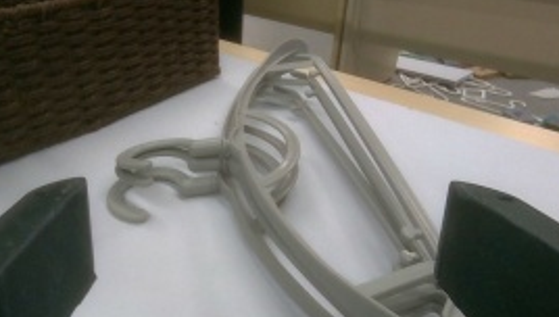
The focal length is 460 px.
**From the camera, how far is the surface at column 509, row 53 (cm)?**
150.6 cm.

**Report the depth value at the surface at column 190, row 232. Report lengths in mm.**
302 mm.

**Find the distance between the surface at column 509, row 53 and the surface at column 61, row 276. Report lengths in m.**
1.648 m.

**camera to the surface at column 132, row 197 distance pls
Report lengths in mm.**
330 mm.

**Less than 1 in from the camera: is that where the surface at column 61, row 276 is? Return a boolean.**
False

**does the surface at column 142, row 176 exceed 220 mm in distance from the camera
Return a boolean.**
True

